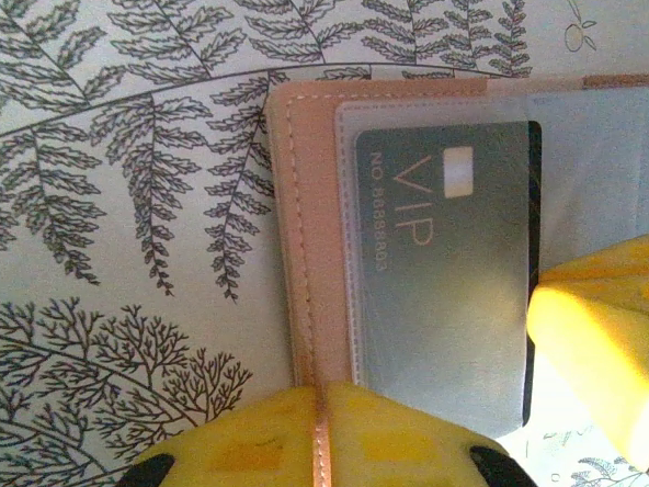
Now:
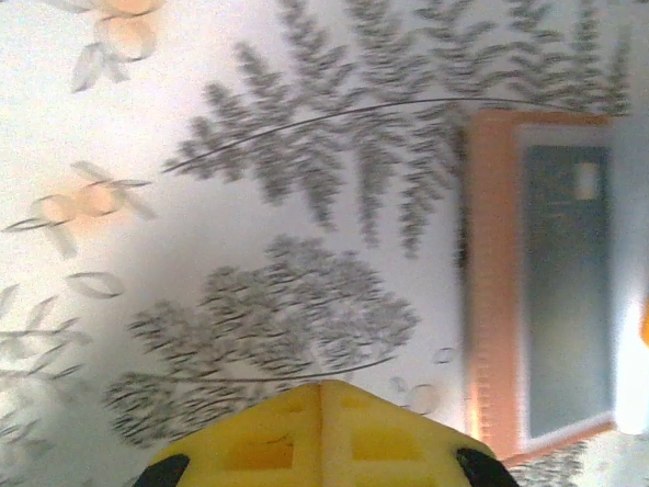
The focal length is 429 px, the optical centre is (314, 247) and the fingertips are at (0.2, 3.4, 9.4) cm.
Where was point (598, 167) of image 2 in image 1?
[475, 152]
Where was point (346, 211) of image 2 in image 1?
[113, 253]
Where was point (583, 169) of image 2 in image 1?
[453, 157]
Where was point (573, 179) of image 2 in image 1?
[438, 171]
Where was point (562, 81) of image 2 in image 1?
[439, 31]
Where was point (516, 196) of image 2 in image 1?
[351, 201]
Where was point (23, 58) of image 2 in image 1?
out of view
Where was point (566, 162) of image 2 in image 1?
[425, 150]
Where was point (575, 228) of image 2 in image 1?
[447, 234]
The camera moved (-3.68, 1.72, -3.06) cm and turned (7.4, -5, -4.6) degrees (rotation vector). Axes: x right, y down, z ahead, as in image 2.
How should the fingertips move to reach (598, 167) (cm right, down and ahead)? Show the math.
Match in image 1: (475, 152)
Lens distortion: small
Without the rotation = (475, 152) rotated by (-7.4, 5, 4.6) degrees = (521, 221)
Parallax in x = 521 - 598 = -77 px
Pixels from centre = 521 - 314 = 207 px
Depth = (focal length * move right - pixels from centre * move ahead) / parallax = (429 * (-3.68) - 207 * (-3.06)) / (-77) = (-1578.72 - (-633.42)) / (-77) = -945.3 / (-77) = 12.3 cm
Right of the camera ≈ 8.3 cm
Down from the camera ≈ -2.3 cm
Offset = (right, down, depth) - fingertips = (8.3, -2.3, 12.3) - (0.2, 3.4, 9.4) = (8.1, -5.7, 2.9) cm
Would the fingertips close on that exact spot? no
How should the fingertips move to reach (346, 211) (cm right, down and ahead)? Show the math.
Match in image 1: (113, 253)
Lens distortion: small
Without the rotation = (113, 253) rotated by (-7.4, 5, 4.6) degrees = (154, 293)
Parallax in x = 154 - 346 = -192 px
Pixels from centre = 154 - 314 = -160 px
Depth = (focal length * move right - pixels from centre * move ahead) / parallax = (429 * (-3.68) - (-160) * (-3.06)) / (-192) = (-1578.72 - 489.6) / (-192) = -2068.32 / (-192) = 10.8 cm
Right of the camera = (x - centre x) * depth / focal length = (346 - 314) * 10.8 / 429 = 0.8 cm
Down from the camera = (y - centre y) * depth / focal length = (211 - 247) * 10.8 / 429 = -0.9 cm
Offset = (right, down, depth) - fingertips = (0.8, -0.9, 10.8) - (0.2, 3.4, 9.4) = (0.6, -4.3, 1.4) cm
Would the fingertips close on that exact spot? no
